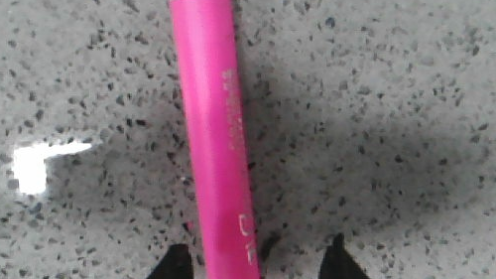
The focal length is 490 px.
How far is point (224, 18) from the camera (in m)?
0.125
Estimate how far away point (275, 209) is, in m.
0.149
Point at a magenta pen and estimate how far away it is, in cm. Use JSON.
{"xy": [200, 2], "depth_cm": 12.1}
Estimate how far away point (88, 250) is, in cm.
14.6
